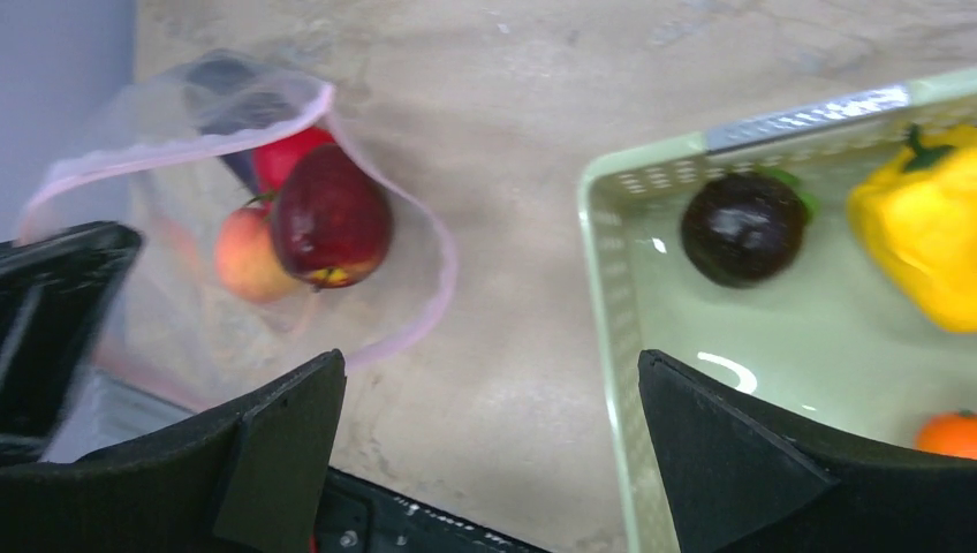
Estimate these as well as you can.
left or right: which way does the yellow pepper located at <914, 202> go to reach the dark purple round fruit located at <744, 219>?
left
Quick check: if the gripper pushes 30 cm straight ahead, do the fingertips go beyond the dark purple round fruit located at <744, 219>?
yes
